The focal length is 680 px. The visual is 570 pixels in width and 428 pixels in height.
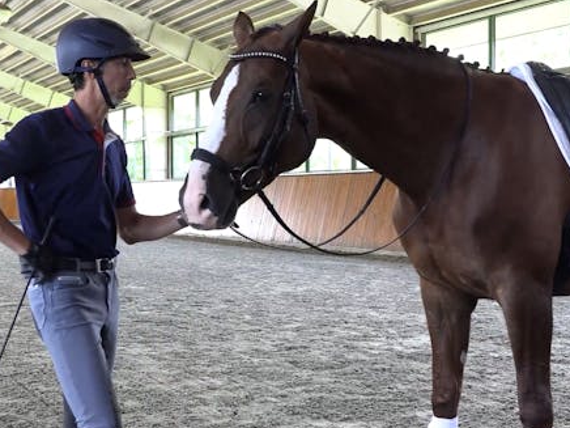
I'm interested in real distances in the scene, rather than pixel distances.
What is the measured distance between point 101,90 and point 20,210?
1.39ft

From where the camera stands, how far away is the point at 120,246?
44.6 ft

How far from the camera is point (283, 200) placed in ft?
42.8

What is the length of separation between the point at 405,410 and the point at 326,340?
1574 millimetres

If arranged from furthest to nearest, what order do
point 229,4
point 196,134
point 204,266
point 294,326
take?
point 196,134 → point 229,4 → point 204,266 → point 294,326

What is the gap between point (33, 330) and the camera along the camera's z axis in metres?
5.44

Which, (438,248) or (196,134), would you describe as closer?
(438,248)

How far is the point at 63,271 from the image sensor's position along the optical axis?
6.51ft

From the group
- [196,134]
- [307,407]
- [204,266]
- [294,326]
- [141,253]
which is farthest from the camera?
[196,134]

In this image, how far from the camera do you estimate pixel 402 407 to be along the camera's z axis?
3.41 m

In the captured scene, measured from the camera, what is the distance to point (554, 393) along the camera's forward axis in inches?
142

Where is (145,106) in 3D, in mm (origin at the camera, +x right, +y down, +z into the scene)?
(-4623, -3572, 23001)

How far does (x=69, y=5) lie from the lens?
1794 centimetres

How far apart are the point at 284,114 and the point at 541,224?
88 cm

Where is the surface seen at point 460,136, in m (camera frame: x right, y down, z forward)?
(0.57, -0.25, 2.19)

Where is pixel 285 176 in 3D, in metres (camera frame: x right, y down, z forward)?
(0.02, -0.75, 13.56)

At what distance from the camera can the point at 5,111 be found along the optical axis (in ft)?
109

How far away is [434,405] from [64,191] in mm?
1450

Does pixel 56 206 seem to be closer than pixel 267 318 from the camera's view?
Yes

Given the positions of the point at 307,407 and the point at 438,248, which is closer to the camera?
the point at 438,248

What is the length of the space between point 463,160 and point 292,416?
1.70m

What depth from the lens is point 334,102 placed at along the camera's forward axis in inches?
85.0

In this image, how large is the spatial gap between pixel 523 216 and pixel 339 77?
0.72 m
